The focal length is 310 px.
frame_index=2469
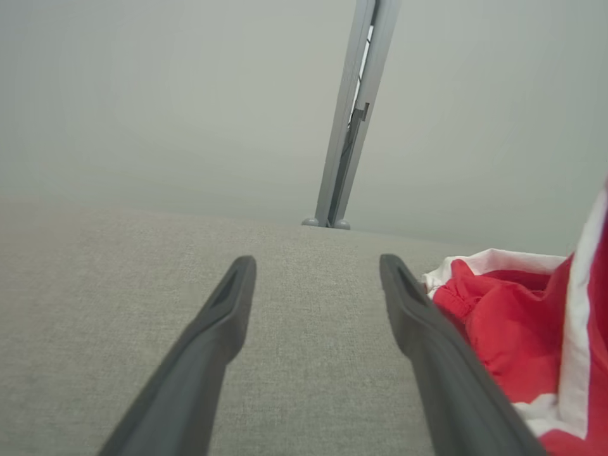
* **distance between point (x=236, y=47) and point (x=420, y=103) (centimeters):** 36.2
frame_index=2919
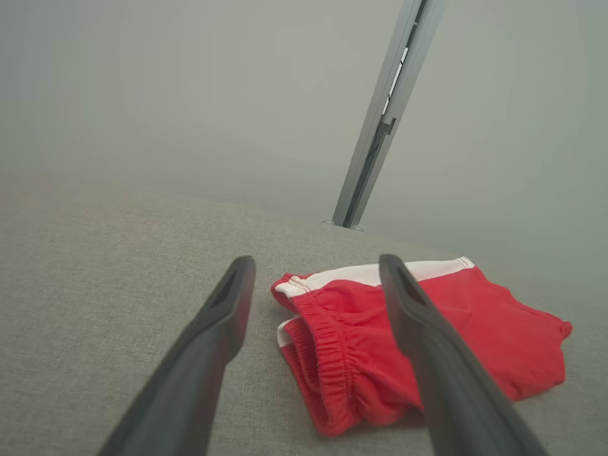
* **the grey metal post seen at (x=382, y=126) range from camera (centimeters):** 67.3
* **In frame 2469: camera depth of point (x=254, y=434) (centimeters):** 17.2
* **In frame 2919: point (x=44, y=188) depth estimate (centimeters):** 36.7
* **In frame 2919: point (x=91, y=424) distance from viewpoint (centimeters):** 16.3
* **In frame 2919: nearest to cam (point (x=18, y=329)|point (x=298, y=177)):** point (x=18, y=329)
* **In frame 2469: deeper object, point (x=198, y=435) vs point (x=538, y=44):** point (x=538, y=44)
